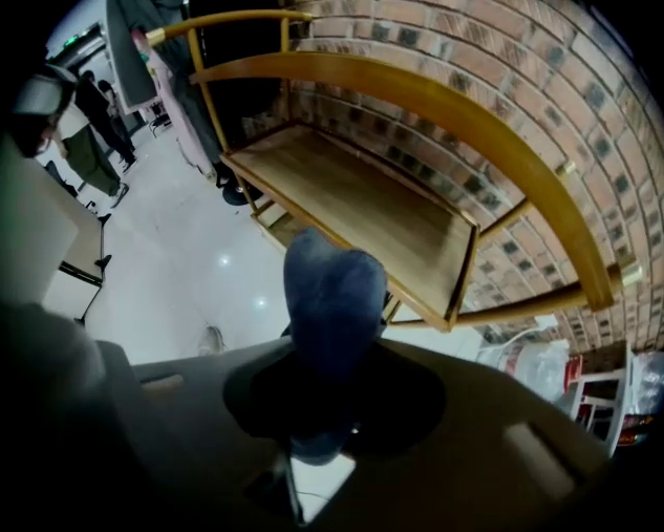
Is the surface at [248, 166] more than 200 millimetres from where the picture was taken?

yes

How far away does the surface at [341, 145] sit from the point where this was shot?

398 millimetres

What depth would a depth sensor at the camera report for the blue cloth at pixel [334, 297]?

83 millimetres

